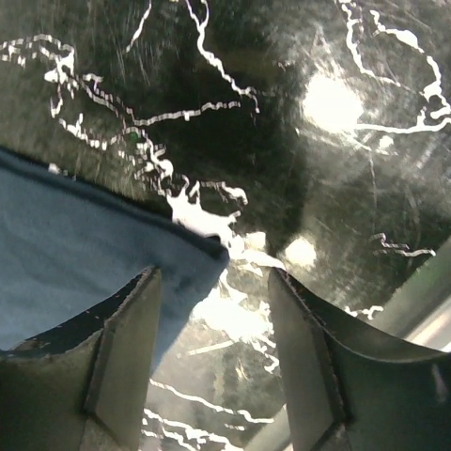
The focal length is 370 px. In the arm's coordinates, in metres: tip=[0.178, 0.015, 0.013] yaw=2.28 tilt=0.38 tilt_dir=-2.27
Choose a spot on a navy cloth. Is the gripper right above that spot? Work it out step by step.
Navy cloth: at (21, 244)
Where the gripper would land: (214, 268)
Error right in the picture ≈ -0.080 m
Error up in the picture ≈ 0.011 m
Picture right, in the arm's axes = (cos(yaw), sin(yaw)) = (cos(2.28), sin(2.28)) = (-0.651, 0.759)
Picture up, in the arm's axes = (-sin(yaw), cos(yaw)) = (-0.759, -0.651)
Move = error right × picture right + error up × picture up = -0.080 × (-0.651, 0.759) + 0.011 × (-0.759, -0.651) = (0.044, -0.068) m
New position = tip + move = (0.178, 0.015) + (0.044, -0.068) = (0.222, -0.053) m
Distance to move = √(0.044² + (-0.068)²) = 0.081 m
Lined up (within 0.02 m)? 0.081 ≥ 0.02, so no
